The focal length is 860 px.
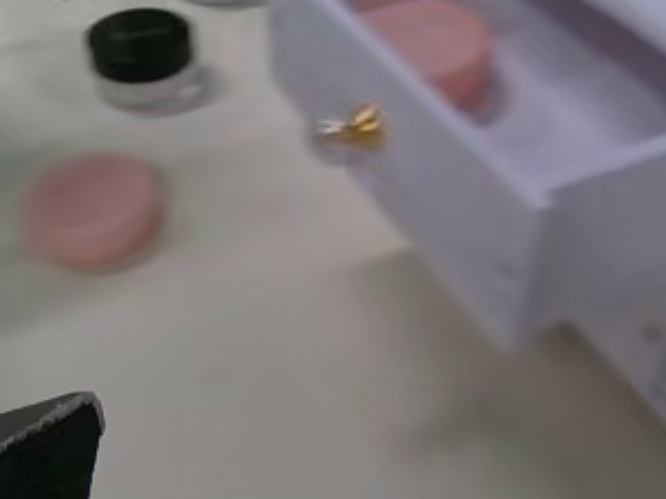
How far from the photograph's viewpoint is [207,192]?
38.6cm

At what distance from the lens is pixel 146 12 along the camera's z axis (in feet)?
1.466

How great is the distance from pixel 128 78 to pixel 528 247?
0.280 m

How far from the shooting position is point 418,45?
0.917 feet

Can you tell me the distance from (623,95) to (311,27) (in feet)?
0.307

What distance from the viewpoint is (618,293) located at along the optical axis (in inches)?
8.85

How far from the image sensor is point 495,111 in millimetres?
290

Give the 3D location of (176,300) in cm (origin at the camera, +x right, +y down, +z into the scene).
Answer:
(-6.1, 2.0, 33.6)

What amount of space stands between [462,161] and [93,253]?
190 mm

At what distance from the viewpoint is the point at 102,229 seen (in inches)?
13.82

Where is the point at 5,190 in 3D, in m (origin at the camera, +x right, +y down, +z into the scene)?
(-0.145, -0.026, 0.385)

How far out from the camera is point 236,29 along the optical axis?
1.610 feet

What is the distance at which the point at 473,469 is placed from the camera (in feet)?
0.909

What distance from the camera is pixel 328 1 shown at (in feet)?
0.847

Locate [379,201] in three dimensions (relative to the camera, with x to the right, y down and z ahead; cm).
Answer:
(1.3, -1.4, 25.6)

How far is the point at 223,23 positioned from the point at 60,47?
0.292ft

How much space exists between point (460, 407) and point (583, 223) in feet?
0.375
